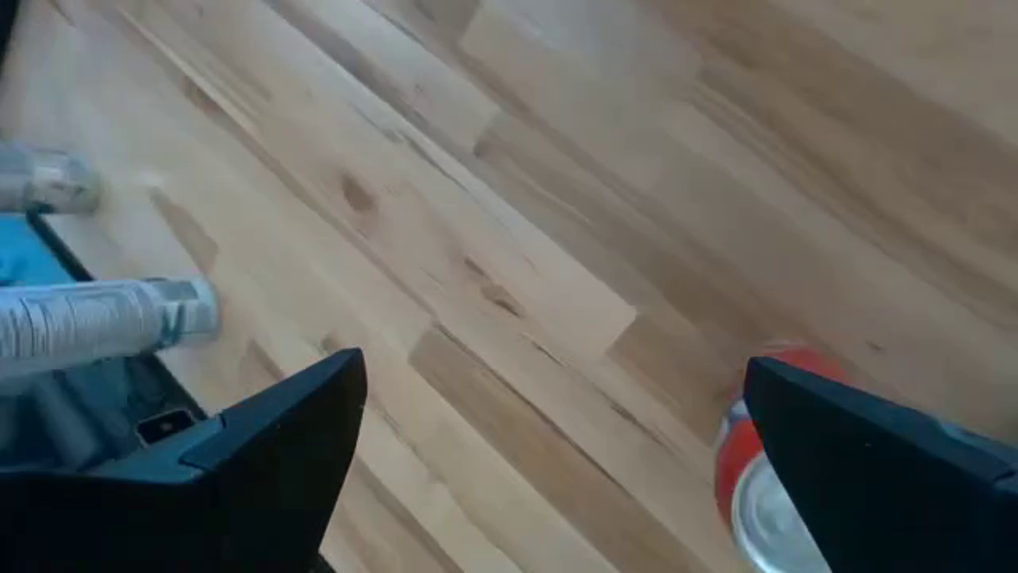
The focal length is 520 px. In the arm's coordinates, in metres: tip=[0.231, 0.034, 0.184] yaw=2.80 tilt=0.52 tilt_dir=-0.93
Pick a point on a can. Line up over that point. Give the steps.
Can: at (80, 323)
Going straight down, the gripper lands at: (689, 297)
Error right in the image: about -0.364 m
Error up in the image: about -0.023 m
Image right, in the arm's axes = (cos(yaw), sin(yaw)) = (cos(2.80), sin(2.80)) = (-0.942, 0.335)
Image up, in the arm's axes = (-sin(yaw), cos(yaw)) = (-0.335, -0.942)
Move = error right * image right + error up * image up = -0.364 * (-0.942, 0.335) + (-0.023) * (-0.335, -0.942) = (0.351, -0.100) m
New position = tip + move = (0.231, 0.034) + (0.351, -0.100) = (0.582, -0.066) m
Length of the move = sqrt(0.351^2 + (-0.100)^2) = 0.365 m
Already lined up (within 0.02 m)? 0.365 >= 0.02, so no
